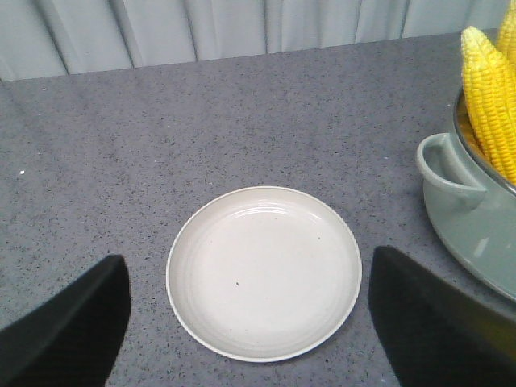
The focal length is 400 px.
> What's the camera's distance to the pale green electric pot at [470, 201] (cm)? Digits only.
33.5
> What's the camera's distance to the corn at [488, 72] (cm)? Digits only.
33.5
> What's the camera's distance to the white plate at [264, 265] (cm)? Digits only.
41.7
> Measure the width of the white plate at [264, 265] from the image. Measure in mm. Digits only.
189
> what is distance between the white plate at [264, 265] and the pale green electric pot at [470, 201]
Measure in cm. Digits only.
20.1
